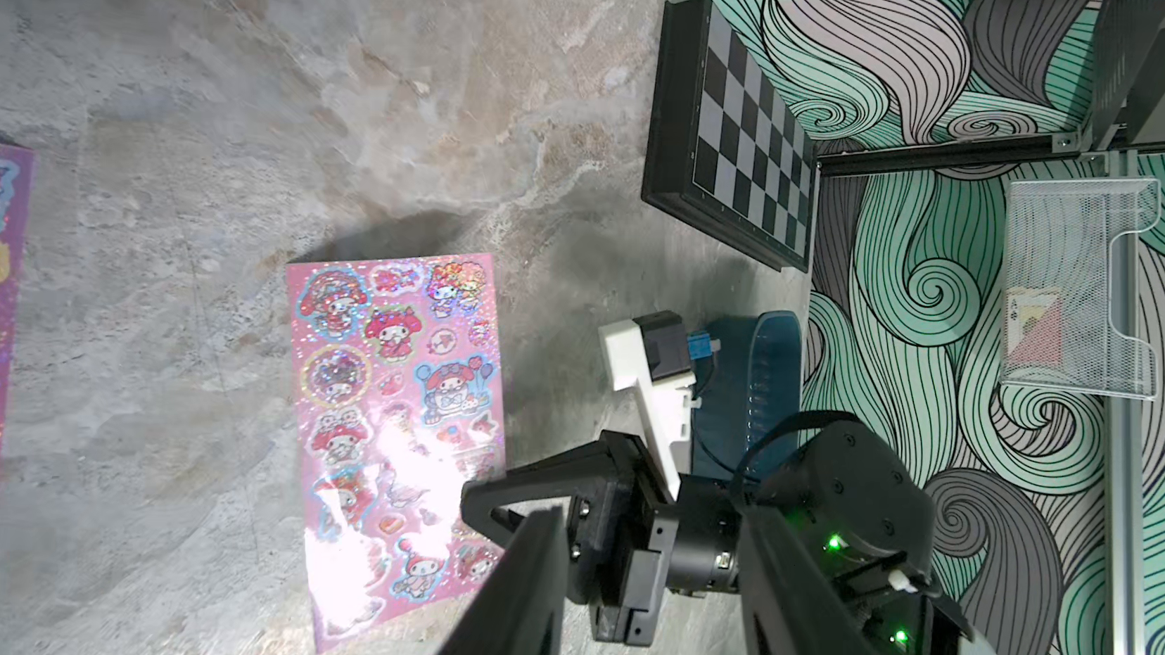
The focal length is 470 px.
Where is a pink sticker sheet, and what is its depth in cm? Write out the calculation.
Location: (397, 364)
Edge pixels: (390, 260), (413, 609)
Apparent span = sqrt((413 - 390)**2 + (609 - 260)**2) = 350 px
Physical span ~ 15.8 cm
Distance from the camera = focal length * physical span / apparent span = 470 * 15.8 / 350 = 21.2 cm
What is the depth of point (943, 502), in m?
0.733
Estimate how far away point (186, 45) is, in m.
0.182
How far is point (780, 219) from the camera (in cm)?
58.8
